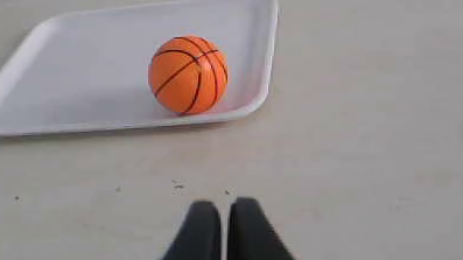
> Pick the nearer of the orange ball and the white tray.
The orange ball.
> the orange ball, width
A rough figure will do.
Approximately 59 mm.
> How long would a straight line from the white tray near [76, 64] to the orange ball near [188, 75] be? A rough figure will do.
Approximately 179 mm.
